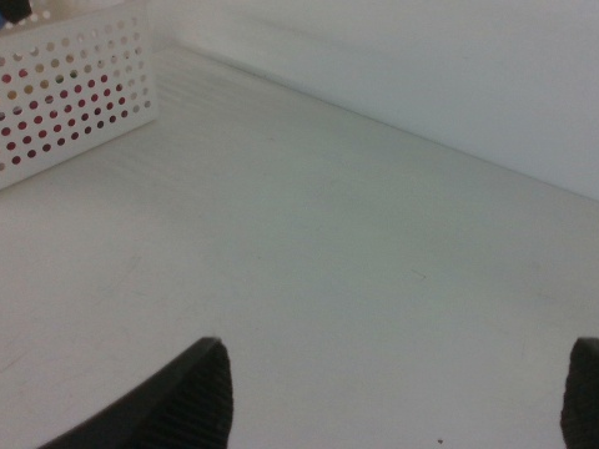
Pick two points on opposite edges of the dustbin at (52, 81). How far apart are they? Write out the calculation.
Actual size: about 14.1 cm
Edges: (34, 27), (76, 153)
Size in pixels = sqrt((76 - 34)^2 + (153 - 27)^2) = 133 px
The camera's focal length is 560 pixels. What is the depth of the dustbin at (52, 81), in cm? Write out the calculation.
Distance = focal length * actual size / size in pixels = 560 * 14.1 / 133 = 59.4 cm
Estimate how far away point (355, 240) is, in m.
0.55
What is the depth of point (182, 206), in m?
0.58
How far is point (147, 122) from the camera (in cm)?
68.5
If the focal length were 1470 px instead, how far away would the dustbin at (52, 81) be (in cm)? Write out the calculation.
Distance = focal length * actual size / size in pixels = 1470 * 14.1 / 133 = 155.8 cm
